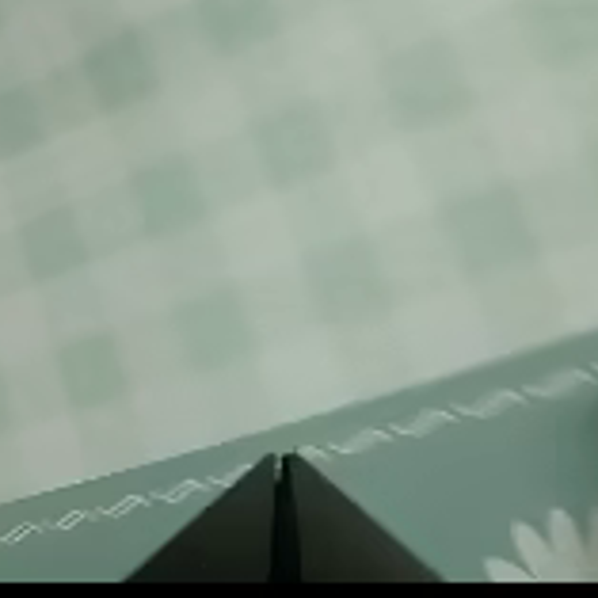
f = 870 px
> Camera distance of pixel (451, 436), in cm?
45.7 centimeters
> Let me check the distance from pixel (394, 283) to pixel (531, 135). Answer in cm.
10.4 centimeters
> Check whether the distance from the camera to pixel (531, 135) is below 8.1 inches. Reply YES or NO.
NO
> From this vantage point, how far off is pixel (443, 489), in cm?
45.5 centimeters
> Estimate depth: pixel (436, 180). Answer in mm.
468 millimeters
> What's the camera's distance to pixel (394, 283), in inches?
18.5 inches
